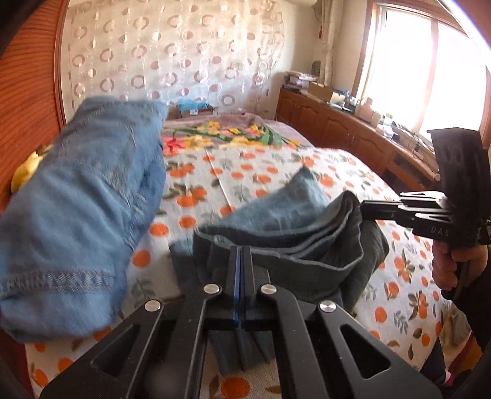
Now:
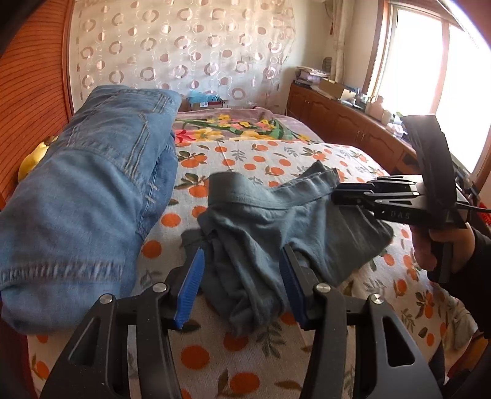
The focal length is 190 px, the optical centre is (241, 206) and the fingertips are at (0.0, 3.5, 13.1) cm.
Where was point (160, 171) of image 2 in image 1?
[148, 182]
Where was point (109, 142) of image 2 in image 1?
[96, 155]
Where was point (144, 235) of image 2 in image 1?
[134, 245]
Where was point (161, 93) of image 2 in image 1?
[148, 104]
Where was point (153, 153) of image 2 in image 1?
[139, 165]
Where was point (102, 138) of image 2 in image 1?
[90, 151]
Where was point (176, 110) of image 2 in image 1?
[164, 120]
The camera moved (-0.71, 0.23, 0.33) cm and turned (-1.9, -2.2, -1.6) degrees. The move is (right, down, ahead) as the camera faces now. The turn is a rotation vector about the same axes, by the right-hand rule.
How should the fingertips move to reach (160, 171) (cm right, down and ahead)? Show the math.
Same point in image 1: (148, 182)
Lens distortion: small
With the camera's turn undone = (148, 182) rotated by (1.9, 2.2, 1.6) degrees = (157, 174)
Disparity in x = 157 - 160 = -3 px, too small to triangulate
Depth by eye ≈ 20.6 cm
Right of the camera ≈ -9.5 cm
Down from the camera ≈ -4.1 cm
From the fingertips = (right, down, depth) - fingertips = (-9.5, -4.1, 20.6) - (0.0, 3.5, 13.1) = (-9.5, -7.6, 7.5) cm
Would the fingertips close on that exact spot? no
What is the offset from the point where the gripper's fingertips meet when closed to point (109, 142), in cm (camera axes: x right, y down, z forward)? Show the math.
Same point in image 1: (96, 155)
Lens distortion: too large to triangulate
Depth by eye ≈ 11.3 cm
Right of the camera ≈ -10.1 cm
Down from the camera ≈ -4.9 cm
From the fingertips = (right, down, depth) - fingertips = (-10.1, -4.9, 11.3) - (0.0, 3.5, 13.1) = (-10.1, -8.4, -1.8) cm
Would the fingertips close on that exact spot? no
